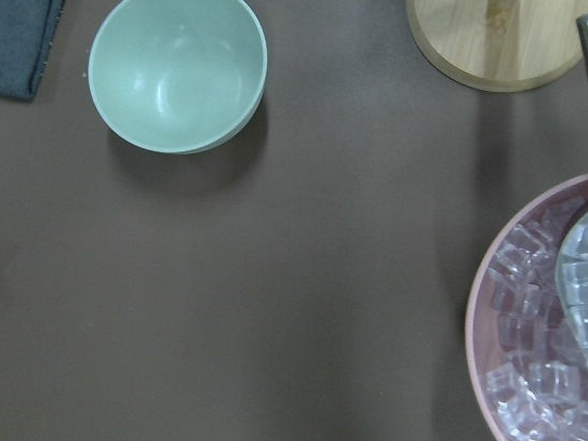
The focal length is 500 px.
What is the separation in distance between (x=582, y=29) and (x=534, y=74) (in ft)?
0.409

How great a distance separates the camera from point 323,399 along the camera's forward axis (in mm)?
378

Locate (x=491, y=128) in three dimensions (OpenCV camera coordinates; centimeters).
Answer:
(15.4, -7.2, 38.7)

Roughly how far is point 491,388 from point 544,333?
51 mm

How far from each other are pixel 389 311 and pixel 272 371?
0.327 ft

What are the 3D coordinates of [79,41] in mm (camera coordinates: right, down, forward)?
(-189, -157, 438)

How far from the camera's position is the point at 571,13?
37.8cm

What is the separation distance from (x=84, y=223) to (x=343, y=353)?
0.235 metres

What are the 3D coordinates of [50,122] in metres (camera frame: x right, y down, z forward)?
(-0.210, -0.084, 0.431)

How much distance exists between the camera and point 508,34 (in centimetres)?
38.2

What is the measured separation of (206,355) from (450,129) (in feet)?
0.851

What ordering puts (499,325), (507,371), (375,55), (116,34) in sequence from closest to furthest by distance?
(507,371), (499,325), (116,34), (375,55)

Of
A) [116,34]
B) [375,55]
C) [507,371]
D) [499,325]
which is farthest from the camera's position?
[375,55]

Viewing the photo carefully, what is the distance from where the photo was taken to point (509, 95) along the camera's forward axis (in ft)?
1.274

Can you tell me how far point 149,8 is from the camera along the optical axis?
38.3 centimetres

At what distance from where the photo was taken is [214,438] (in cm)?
38.3

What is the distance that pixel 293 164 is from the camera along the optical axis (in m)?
0.402

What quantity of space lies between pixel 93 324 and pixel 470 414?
0.973 ft

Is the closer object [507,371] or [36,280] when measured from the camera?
[507,371]

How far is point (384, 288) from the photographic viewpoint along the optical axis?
1.253 ft

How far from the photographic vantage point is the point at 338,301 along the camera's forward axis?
385mm

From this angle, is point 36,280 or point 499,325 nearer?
point 499,325

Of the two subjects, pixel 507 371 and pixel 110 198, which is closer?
pixel 507 371
